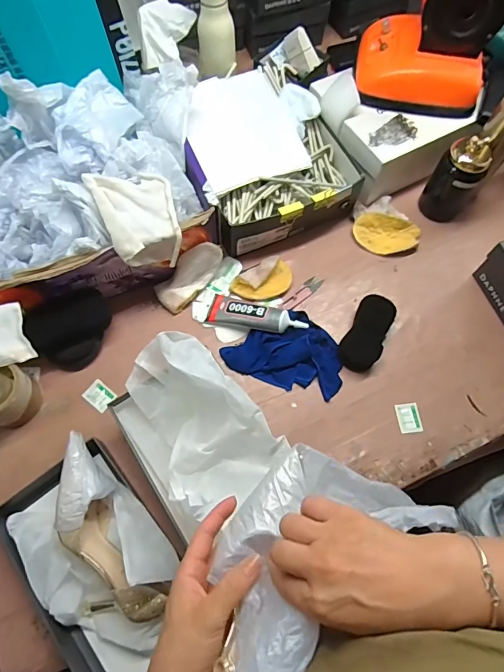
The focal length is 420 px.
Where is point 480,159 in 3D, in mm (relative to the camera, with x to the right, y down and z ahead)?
(371, -287, 682)

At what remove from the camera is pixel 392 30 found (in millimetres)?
721

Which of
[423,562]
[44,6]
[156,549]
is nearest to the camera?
[423,562]

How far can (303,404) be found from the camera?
2.175 feet

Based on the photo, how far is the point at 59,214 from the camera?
59.8 centimetres

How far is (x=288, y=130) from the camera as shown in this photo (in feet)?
2.48

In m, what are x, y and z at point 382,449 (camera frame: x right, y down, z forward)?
(0.195, 0.170, 0.627)

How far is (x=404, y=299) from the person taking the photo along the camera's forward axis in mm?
731

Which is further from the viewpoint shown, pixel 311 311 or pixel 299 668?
pixel 311 311

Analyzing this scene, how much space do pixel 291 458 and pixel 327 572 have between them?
0.345 feet

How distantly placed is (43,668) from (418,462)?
56.7 cm

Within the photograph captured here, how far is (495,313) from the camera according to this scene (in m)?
0.71

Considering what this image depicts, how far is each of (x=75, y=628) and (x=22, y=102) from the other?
2.309 feet

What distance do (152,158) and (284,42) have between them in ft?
1.54

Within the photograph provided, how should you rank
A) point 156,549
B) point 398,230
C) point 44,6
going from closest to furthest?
point 156,549, point 44,6, point 398,230

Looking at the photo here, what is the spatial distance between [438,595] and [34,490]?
53.6 centimetres

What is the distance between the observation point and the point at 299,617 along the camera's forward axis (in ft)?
1.01

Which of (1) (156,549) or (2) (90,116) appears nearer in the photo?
(1) (156,549)

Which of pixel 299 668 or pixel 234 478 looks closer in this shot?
pixel 299 668

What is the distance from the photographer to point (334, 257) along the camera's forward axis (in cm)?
76.2

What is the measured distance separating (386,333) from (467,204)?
34.8cm

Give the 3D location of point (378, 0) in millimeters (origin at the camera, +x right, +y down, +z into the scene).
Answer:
(282, -749, 937)

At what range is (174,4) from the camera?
73.3 centimetres
